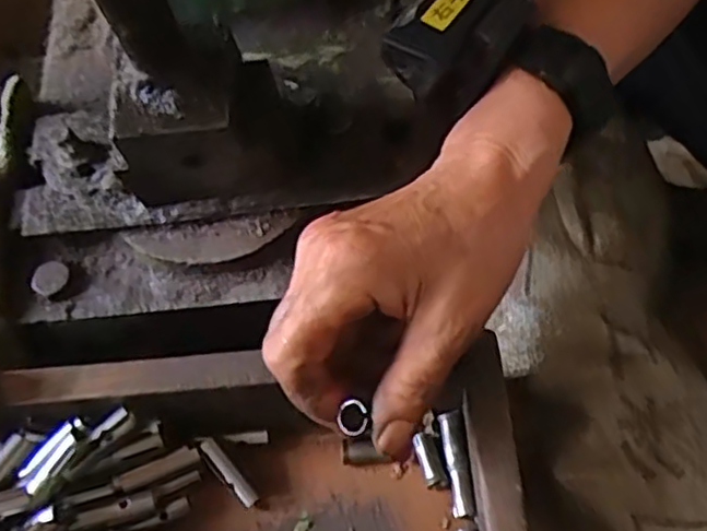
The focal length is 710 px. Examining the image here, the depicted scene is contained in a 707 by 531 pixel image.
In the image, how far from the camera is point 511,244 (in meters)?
0.271

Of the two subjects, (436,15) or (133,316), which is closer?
(436,15)

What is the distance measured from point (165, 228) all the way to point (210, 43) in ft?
0.305

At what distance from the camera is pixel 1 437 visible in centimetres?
33.0

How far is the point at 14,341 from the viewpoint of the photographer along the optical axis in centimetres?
37.0

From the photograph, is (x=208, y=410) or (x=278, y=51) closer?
(x=208, y=410)

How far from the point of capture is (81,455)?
31.2 centimetres

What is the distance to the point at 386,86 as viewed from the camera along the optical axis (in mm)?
388

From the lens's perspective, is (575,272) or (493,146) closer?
(493,146)

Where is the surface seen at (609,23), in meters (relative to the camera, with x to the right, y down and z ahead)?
(0.115, -0.108, 0.317)

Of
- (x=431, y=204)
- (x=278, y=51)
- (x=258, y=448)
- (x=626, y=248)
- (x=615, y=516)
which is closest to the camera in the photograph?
(x=431, y=204)

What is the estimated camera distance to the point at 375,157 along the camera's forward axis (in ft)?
1.220

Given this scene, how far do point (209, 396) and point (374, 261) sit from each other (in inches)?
4.64

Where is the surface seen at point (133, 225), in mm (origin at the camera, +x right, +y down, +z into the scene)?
(-109, -19, 367)

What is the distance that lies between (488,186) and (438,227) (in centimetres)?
2.8

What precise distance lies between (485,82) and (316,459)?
7.51 inches

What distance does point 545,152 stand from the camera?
0.908ft

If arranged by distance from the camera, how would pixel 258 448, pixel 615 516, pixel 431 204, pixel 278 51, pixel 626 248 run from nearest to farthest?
pixel 431 204 < pixel 615 516 < pixel 258 448 < pixel 626 248 < pixel 278 51

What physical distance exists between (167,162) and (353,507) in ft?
0.594

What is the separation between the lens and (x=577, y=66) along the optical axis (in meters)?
0.281

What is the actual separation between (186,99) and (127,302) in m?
0.113

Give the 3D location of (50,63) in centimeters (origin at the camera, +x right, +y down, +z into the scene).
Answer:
(-17.7, -11.8, 44.1)

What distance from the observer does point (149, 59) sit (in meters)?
0.302
